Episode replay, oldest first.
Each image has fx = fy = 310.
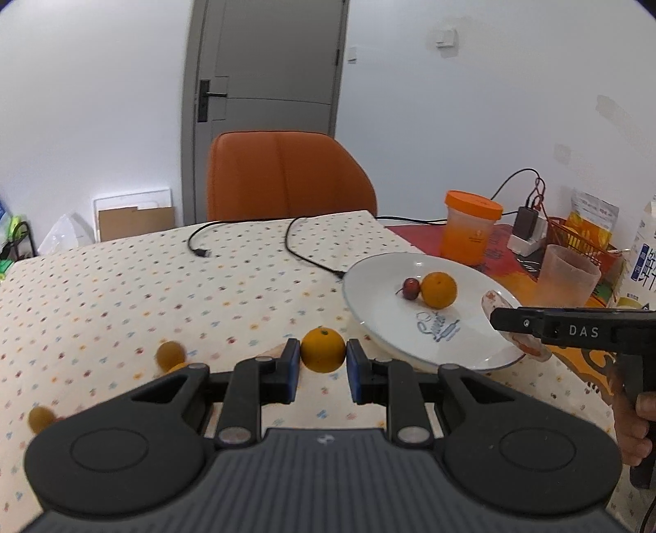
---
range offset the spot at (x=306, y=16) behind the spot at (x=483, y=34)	58.9 centimetres
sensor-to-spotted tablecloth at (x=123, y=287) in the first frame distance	31.2 centimetres
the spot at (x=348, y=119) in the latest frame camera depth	155.6 centimetres
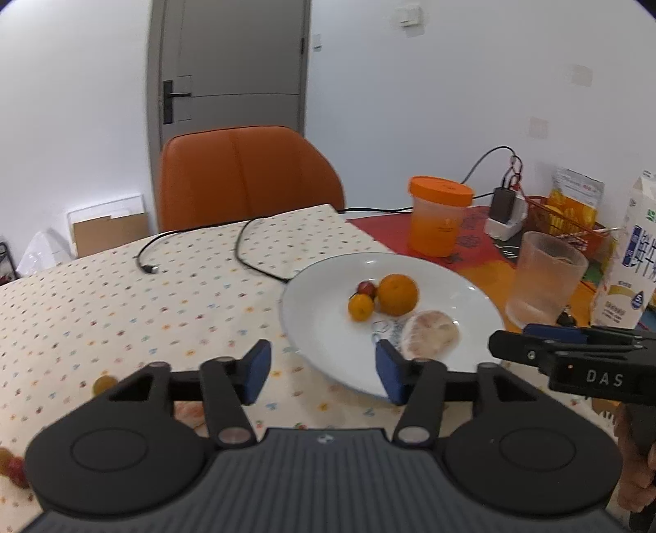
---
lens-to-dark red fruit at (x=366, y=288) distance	30.7 centimetres
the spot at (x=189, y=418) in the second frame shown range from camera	17.6 centimetres
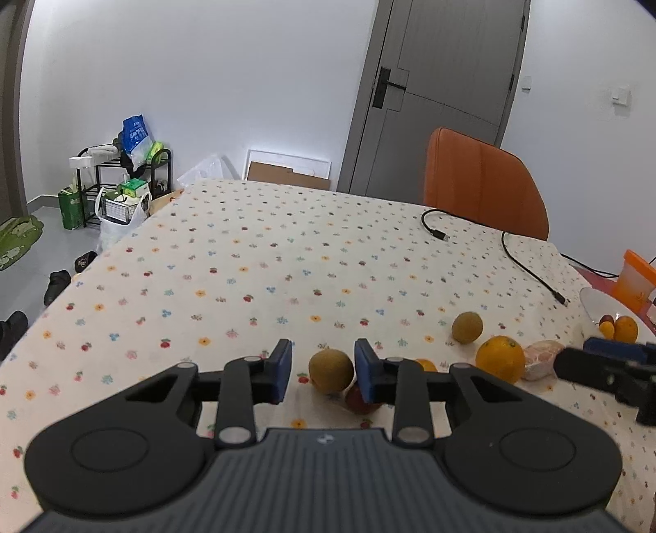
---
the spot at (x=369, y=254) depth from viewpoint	32.2 centimetres
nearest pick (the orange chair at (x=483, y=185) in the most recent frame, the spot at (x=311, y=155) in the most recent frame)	the orange chair at (x=483, y=185) in the most recent frame
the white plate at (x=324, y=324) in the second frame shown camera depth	28.1 centimetres
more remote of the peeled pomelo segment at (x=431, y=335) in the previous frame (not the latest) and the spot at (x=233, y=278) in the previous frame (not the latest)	the spot at (x=233, y=278) in the previous frame (not the latest)
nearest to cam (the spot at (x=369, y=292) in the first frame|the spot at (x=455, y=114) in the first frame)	the spot at (x=369, y=292) in the first frame
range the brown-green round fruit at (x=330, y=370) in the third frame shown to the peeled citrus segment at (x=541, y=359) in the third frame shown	17.8 centimetres
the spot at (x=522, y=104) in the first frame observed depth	66.7 centimetres
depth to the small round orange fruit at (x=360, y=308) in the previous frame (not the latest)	28.6 centimetres
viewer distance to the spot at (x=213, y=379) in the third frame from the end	9.1 centimetres
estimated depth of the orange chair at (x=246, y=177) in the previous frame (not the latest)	66.3 centimetres
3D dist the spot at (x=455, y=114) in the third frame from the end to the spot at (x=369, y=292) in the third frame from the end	93.5 centimetres
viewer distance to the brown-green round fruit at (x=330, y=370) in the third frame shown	15.5 centimetres
